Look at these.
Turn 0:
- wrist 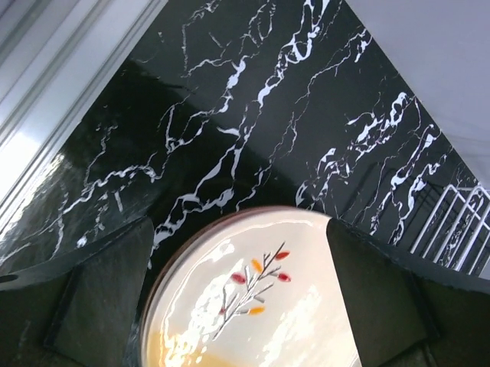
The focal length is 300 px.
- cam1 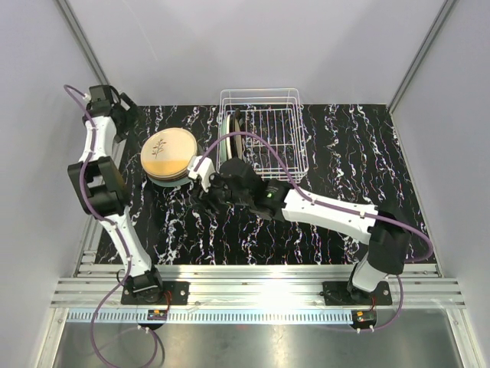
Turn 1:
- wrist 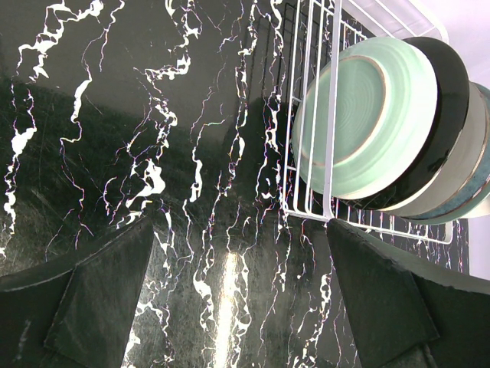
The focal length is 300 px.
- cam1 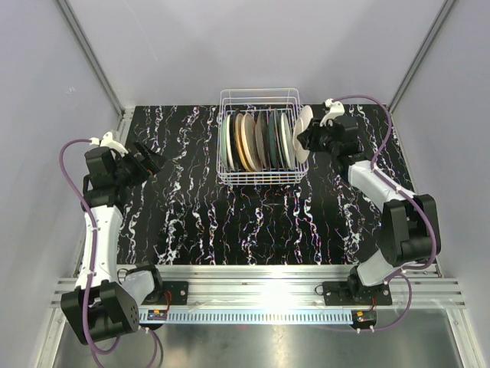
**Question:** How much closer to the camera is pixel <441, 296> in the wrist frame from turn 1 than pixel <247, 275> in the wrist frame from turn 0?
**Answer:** 167 mm

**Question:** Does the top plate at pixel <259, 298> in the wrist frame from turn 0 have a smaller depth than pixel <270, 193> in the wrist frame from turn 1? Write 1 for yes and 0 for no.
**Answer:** 1

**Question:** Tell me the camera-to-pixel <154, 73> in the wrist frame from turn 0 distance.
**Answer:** roughly 249 mm

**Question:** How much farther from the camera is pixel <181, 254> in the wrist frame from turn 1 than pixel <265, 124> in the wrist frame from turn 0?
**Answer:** 47 mm

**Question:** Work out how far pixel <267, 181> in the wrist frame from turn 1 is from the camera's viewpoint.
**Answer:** roughly 429 mm

